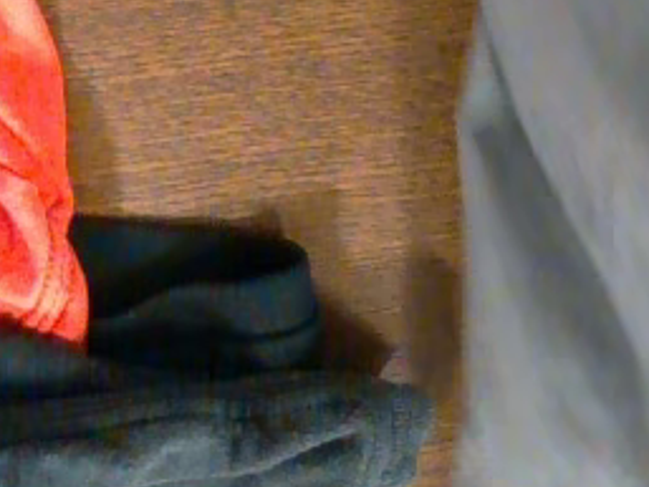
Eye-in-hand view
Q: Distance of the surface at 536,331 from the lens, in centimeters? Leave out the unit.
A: 21.7
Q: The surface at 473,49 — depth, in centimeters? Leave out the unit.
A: 19.2
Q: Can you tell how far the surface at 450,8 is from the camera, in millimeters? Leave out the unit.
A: 189
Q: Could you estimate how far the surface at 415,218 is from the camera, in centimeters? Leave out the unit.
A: 20.7
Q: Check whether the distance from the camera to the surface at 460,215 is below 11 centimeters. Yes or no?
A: no
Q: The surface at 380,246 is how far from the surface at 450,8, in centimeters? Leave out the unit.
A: 6.1
